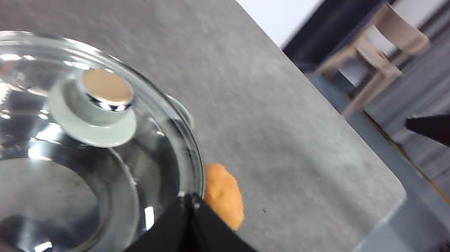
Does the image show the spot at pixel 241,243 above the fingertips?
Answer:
no
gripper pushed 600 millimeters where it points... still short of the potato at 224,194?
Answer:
no
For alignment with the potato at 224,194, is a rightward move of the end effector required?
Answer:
yes
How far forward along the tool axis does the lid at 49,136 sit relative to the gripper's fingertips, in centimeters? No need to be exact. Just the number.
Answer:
27
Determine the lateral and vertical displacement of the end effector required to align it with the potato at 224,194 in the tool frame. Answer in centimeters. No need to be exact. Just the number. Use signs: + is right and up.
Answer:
[4, -18]
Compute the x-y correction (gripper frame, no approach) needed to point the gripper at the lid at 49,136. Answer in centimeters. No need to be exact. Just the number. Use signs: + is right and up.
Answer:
[-15, -8]
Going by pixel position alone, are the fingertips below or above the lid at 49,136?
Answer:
below
